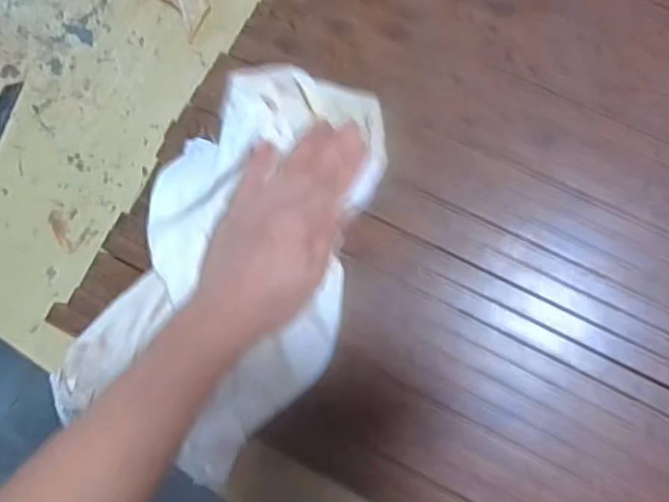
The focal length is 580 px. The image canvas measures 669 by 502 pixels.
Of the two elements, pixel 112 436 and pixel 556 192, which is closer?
pixel 112 436

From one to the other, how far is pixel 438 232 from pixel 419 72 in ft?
0.400

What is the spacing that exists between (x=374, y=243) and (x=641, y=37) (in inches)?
9.63

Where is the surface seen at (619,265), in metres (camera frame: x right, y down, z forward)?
(0.198, 0.010, 0.379)

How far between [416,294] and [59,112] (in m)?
0.371

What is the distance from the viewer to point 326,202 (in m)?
0.405

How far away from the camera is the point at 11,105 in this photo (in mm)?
571

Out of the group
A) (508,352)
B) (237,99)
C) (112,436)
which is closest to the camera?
(112,436)

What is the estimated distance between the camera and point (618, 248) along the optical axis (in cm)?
37.9

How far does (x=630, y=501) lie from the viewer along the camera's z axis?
35.7 cm

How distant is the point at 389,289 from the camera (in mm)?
407

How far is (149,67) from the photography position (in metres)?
0.547

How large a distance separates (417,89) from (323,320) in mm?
182

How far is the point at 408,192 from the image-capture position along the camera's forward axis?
41.4cm

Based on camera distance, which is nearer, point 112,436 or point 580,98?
point 112,436

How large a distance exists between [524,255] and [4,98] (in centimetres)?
48.2

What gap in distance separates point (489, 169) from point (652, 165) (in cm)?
11.4

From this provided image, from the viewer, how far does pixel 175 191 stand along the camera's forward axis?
16.33 inches

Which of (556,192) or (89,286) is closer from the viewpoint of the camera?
(556,192)

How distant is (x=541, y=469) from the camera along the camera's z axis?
0.375 meters

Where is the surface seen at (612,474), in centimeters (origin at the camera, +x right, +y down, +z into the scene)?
(18.6, 14.8, 36.3)

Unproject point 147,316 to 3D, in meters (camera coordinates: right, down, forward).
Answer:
(-0.126, 0.046, 0.430)

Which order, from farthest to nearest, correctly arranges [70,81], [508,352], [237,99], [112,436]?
[70,81], [237,99], [508,352], [112,436]
